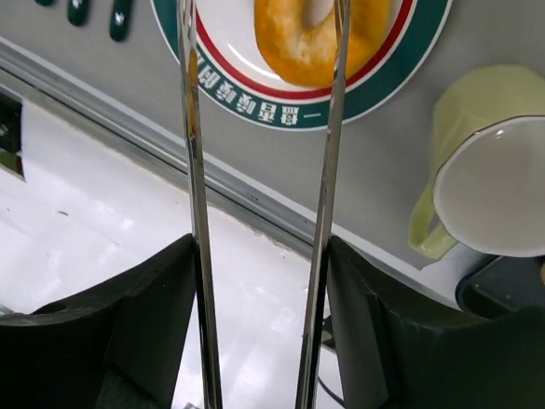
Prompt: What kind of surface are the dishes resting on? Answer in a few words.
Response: A flat grey surface

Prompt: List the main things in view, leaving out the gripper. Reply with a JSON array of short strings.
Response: ["plate with a green rim", "golden ring-shaped food", "pale yellow-green mug", "dark green rounded ends", "black object near the mug"]

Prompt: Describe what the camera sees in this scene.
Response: Two thin metal gripper fingers with black bases reach over a grey surface toward a plate holding a golden, ring-shaped piece of food that looks like a bagel or doughnut. A pale yellow-green mug lies on its side at the right, and some dark green rounded ends show at the top left. Below the edge of the grey surface is a shiny white area.

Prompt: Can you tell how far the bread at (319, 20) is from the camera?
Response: 0.235 metres

